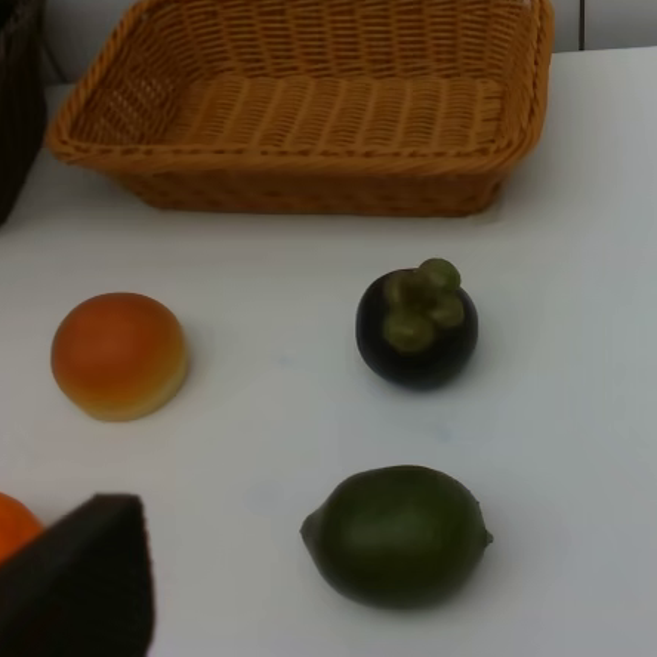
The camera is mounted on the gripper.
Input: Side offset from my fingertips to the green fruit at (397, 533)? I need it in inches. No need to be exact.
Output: left by 1
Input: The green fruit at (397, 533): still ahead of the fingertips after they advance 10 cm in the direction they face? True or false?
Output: True.
